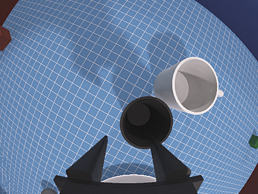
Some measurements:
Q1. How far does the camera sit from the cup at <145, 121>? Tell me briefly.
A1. 23 cm, roughly.

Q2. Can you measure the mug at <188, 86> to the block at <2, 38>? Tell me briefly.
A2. About 42 cm, straight-line.

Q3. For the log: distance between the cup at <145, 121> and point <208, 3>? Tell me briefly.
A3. Around 53 cm.

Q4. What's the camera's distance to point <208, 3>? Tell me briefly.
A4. Roughly 36 cm.

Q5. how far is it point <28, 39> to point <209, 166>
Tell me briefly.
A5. The distance is about 51 cm.

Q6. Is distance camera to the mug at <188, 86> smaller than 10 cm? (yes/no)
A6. No

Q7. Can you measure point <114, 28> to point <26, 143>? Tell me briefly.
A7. About 31 cm, straight-line.

